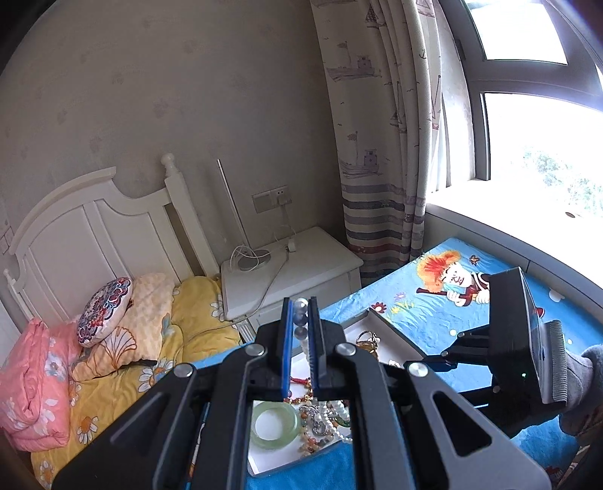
Which object has the greater depth, the spot at pixel 317,377 or the spot at pixel 430,122?
(a) the spot at pixel 430,122
(b) the spot at pixel 317,377
(a) the spot at pixel 430,122
What's the range from the camera to the spot at pixel 430,246?
(a) 2261 mm
(b) 1244 mm
(c) 4109 mm
(d) 684 mm
(d) 684 mm
What is the distance between the camera and the spot at pixel 127,289?
(a) 357 mm
(b) 174 mm
(c) 85 mm
(d) 733 mm
(d) 733 mm
The spot at pixel 430,122 from the spot at pixel 183,276, distance?
(a) 678 mm
(b) 1122 mm
(c) 409 mm
(d) 1858 mm
(b) 1122 mm
The spot at pixel 403,204 or the spot at pixel 183,276: which one is nearer the camera?
(a) the spot at pixel 403,204
(b) the spot at pixel 183,276
(a) the spot at pixel 403,204
